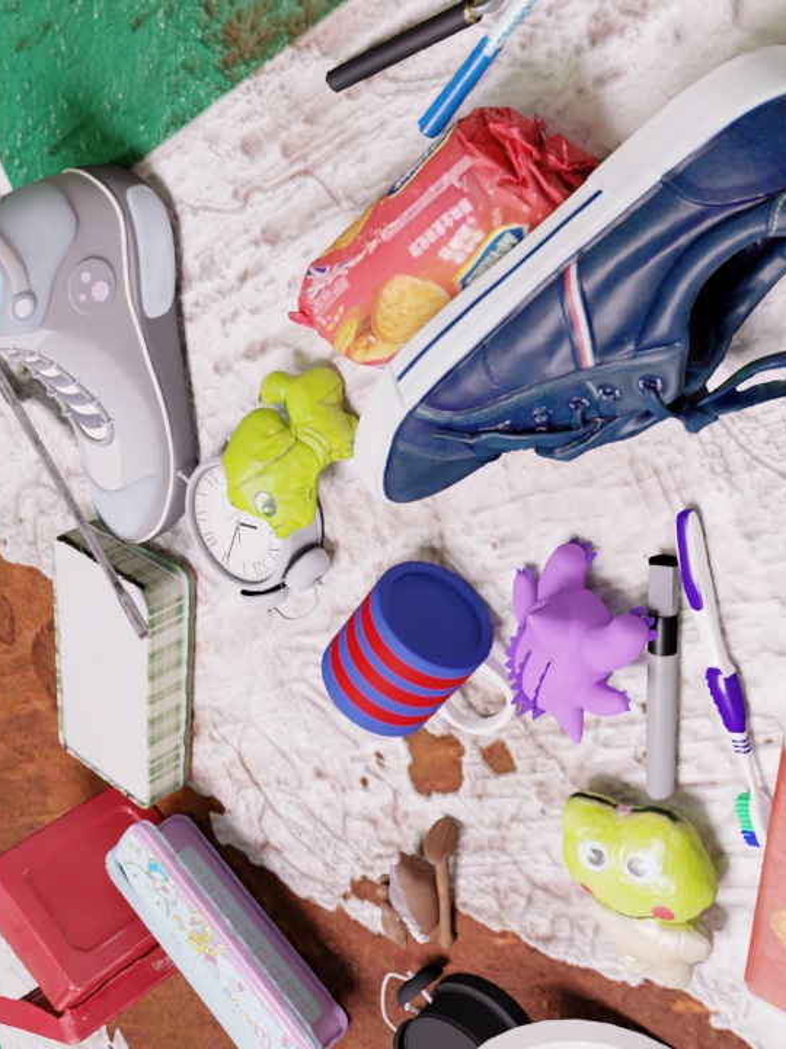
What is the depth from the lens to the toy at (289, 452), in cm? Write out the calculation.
Edges: (335, 368), (248, 513)
Physical span across the view ≈ 10.1 cm
Apparent span = √((335 − 248)² + (513 − 368)²) = 169 px
Focal length ≈ 1340 px
Depth = focal length × physical span / apparent span = 1340 × 10.1 / 169 = 80.1 cm
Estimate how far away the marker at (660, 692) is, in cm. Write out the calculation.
Edges: (663, 553), (660, 801)
Physical span across the view ≈ 13.0 cm
Apparent span = √((663 − 660)² + (801 − 553)²) = 248 px
Depth = focal length × physical span / apparent span = 1340 × 13.0 / 248 = 70.2 cm
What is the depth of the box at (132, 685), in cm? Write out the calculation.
Edges: (136, 543), (136, 804)
Physical span across the view ≈ 19.7 cm
Apparent span = 804 − 543 = 261 px
Depth = focal length × physical span / apparent span = 1340 × 19.7 / 261 = 101.1 cm
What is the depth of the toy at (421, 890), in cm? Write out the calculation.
Edges: (447, 815), (440, 947)
Physical span across the view ≈ 8.6 cm
Apparent span = √((447 − 440)² + (947 − 815)²) = 132 px
Depth = focal length × physical span / apparent span = 1340 × 8.6 / 132 = 87.3 cm
